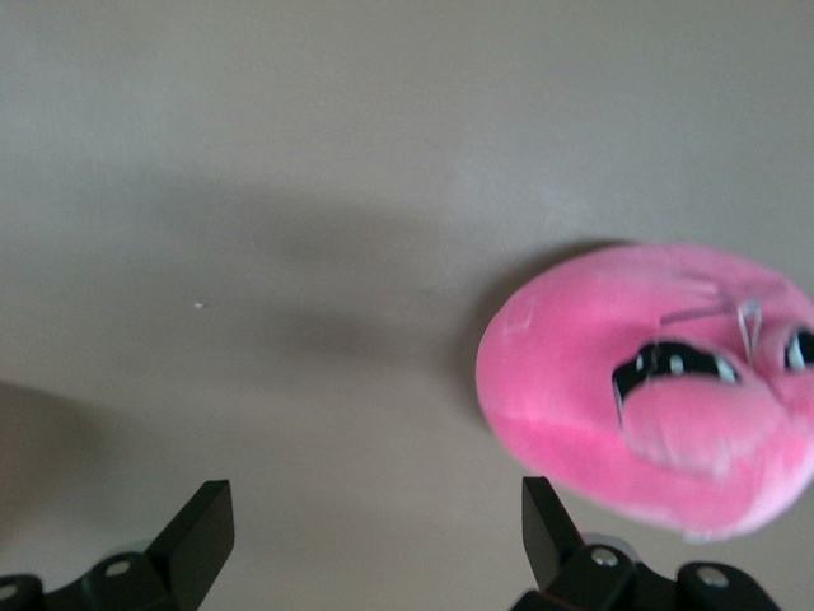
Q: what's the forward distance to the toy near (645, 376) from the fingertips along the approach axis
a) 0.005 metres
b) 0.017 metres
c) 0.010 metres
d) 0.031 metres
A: d
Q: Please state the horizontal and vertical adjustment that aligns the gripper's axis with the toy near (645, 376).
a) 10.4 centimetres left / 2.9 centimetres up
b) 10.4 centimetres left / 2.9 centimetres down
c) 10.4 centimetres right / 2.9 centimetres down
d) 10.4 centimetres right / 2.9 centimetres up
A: d
